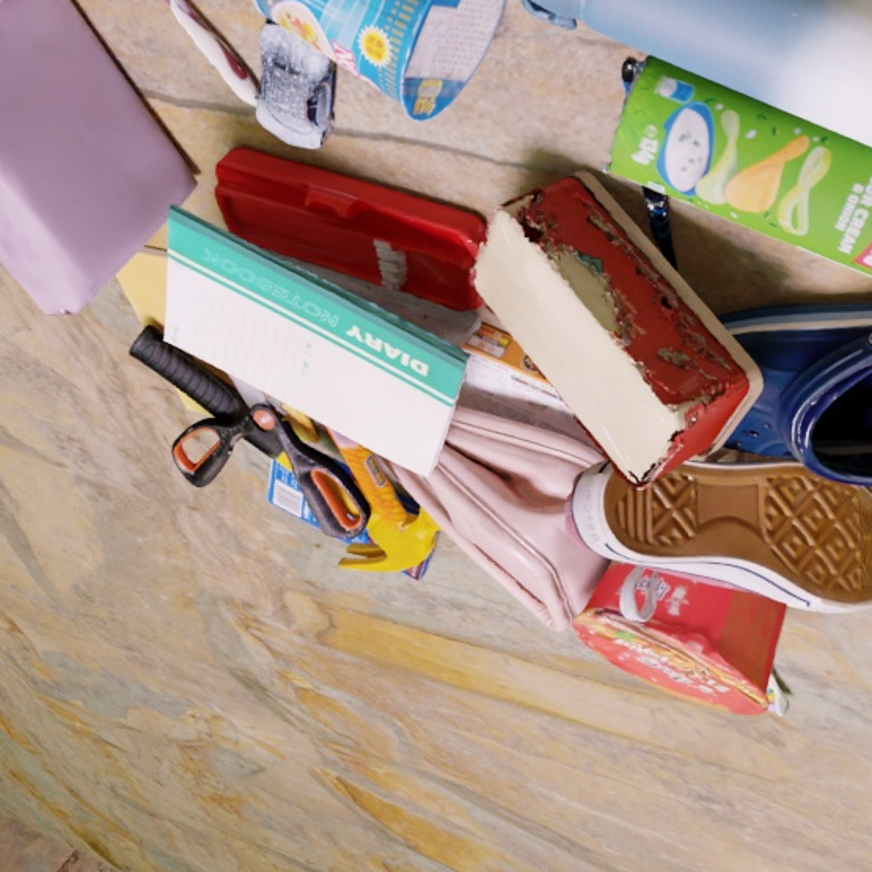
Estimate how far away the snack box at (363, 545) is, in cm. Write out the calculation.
Opposite edges: (265, 497), (431, 557)
Physical span ≈ 15.4 cm
Span in pixels = √((431 − 265)² + (557 − 497)²) = 177 px
Focal length ≈ 1440 px
Depth = focal length × physical span / span in pixels = 1440 × 15.4 / 177 = 125.3 cm
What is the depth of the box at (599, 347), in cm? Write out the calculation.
Opposite edges: (511, 199), (712, 450)
Physical span ≈ 18.0 cm
Span in pixels = √((712 − 511)² + (450 − 199)²) = 322 px
Depth = focal length × physical span / span in pixels = 1440 × 18.0 / 322 = 80.5 cm
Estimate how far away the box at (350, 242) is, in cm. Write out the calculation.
Opposite edges: (213, 192), (473, 278)
Physical span ≈ 18.0 cm
Span in pixels = √((473 − 213)² + (278 − 192)²) = 274 px
Depth = focal length × physical span / span in pixels = 1440 × 18.0 / 274 = 94.6 cm
